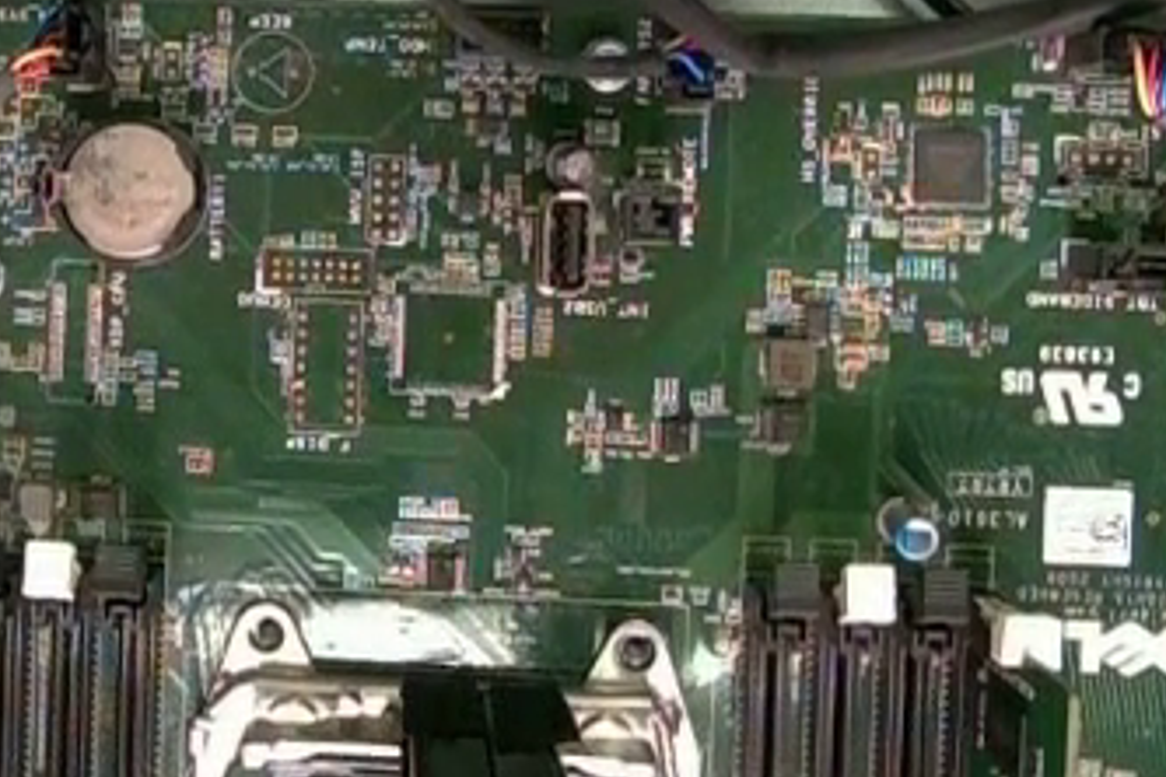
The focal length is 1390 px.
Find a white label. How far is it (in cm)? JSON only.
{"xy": [1087, 516], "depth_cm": 20.5}
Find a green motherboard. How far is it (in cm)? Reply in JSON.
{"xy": [947, 460], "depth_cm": 20.6}
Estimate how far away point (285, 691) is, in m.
0.20
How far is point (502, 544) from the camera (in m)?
0.21
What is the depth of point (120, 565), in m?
0.19
